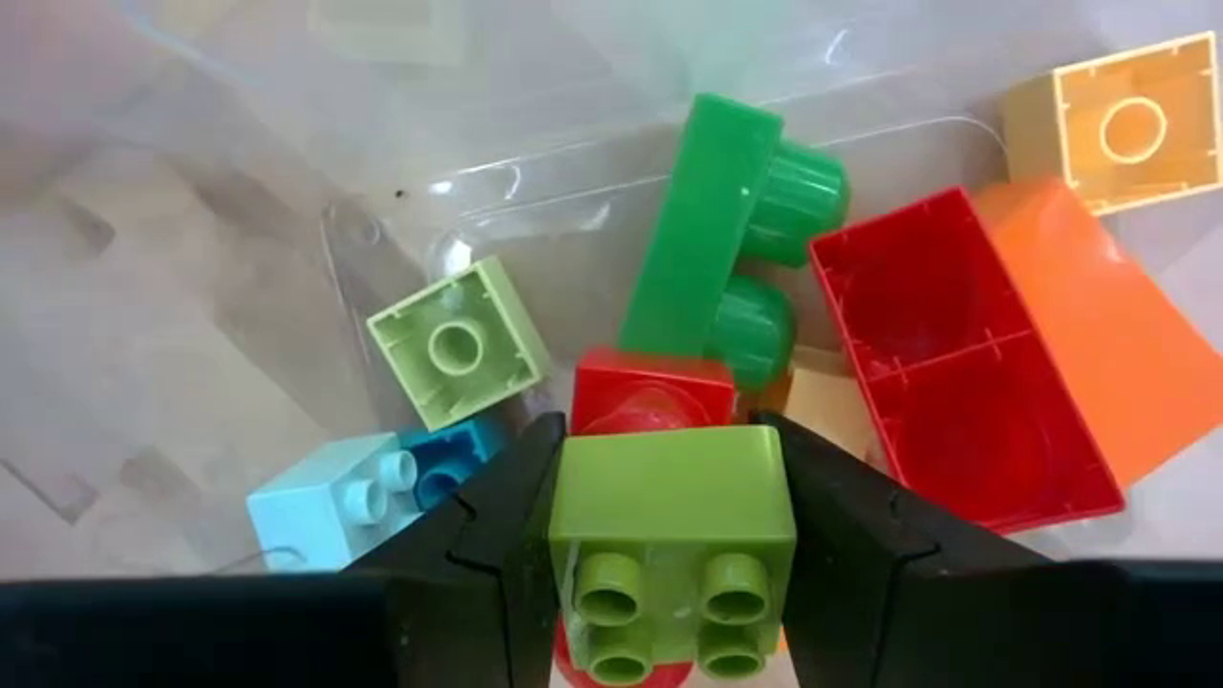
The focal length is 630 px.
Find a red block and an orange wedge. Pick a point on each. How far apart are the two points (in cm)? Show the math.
Red block: pixel (956, 373), depth ~ 11.8 cm
Orange wedge: pixel (1118, 354), depth ~ 12.6 cm
Gap in the image plane ~ 3.8 cm
Depth gap = 12.6 - 11.8 = 0.8 cm
Total distance = sqrt(gap in the image plane**2 + depth gap**2) = sqrt(3.8**2 + 0.8**2) = 3.9 cm
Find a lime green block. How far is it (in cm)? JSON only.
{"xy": [669, 520], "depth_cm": 8.0}
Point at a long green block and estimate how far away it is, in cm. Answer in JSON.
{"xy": [717, 237], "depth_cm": 13.1}
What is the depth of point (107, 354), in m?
0.184
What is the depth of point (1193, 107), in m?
0.130
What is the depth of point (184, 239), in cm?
17.5
